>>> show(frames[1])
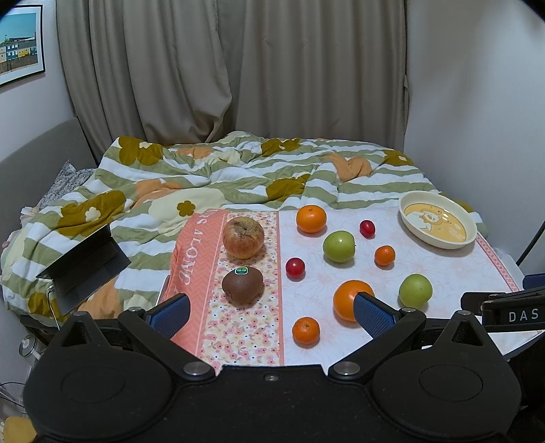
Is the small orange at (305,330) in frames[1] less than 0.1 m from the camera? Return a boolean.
false

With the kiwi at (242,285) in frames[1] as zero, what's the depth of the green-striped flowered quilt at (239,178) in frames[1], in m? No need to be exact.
~0.68 m

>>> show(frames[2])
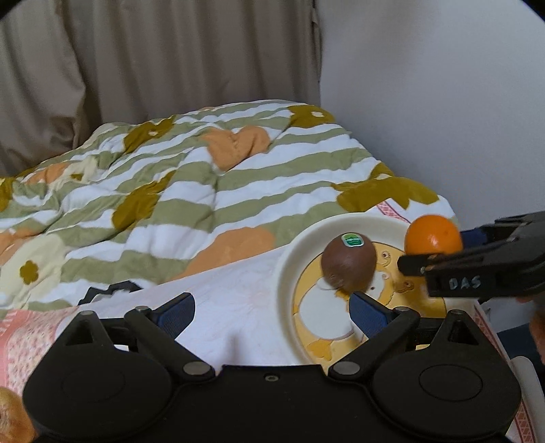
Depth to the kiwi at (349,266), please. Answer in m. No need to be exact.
~0.22 m

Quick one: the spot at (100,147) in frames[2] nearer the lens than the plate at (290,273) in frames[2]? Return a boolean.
false

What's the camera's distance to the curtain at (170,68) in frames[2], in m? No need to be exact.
~0.92 m

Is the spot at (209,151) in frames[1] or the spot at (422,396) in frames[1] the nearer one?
the spot at (422,396) in frames[1]

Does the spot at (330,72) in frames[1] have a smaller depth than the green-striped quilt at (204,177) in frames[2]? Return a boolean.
false

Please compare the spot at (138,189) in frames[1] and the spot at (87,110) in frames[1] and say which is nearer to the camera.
the spot at (138,189) in frames[1]

